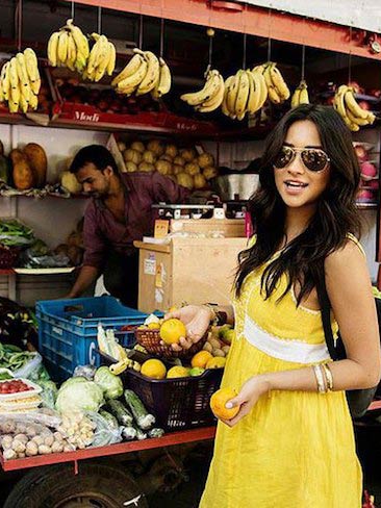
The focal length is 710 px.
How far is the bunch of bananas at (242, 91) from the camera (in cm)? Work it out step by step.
Edges: (242, 69), (242, 120)
Real size ≈ 31.2 cm
Size in pixels = 120 − 69 = 51 px
Depth = focal length × real size / size in pixels = 710 × 31.2 / 51 = 434.4 cm
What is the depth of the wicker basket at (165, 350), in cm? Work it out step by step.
Edges: (135, 338), (205, 343)
Real size ≈ 31.3 cm
Size in pixels = √((205 − 135)² + (343 − 338)²) = 70 px
Depth = focal length × real size / size in pixels = 710 × 31.3 / 70 = 317.5 cm
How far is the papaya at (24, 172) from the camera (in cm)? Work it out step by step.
Edges: (21, 155), (22, 190)
Real size ≈ 28.3 cm
Size in pixels = √((22 − 21)² + (190 − 155)²) = 35 px
Depth = focal length × real size / size in pixels = 710 × 28.3 / 35 = 574.1 cm
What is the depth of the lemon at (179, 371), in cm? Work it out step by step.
Edges: (166, 372), (189, 371)
Real size ≈ 9.9 cm
Size in pixels = √((189 − 166)² + (372 − 371)²) = 23 px
Depth = focal length × real size / size in pixels = 710 × 9.9 / 23 = 305.6 cm
